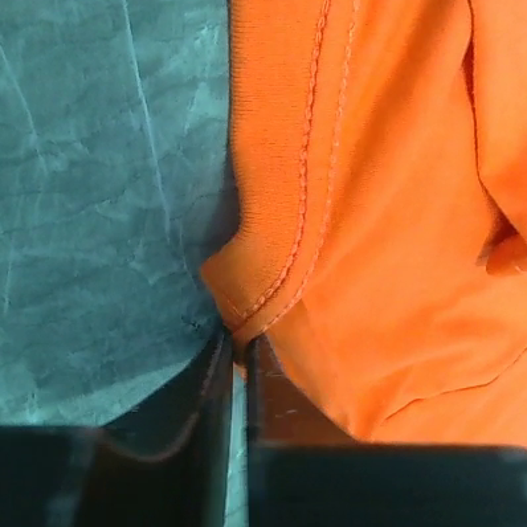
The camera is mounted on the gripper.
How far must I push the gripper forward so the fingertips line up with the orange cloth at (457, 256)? 1.3 inches
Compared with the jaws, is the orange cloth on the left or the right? right
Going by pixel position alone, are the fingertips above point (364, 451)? yes
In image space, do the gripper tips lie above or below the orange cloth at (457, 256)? below
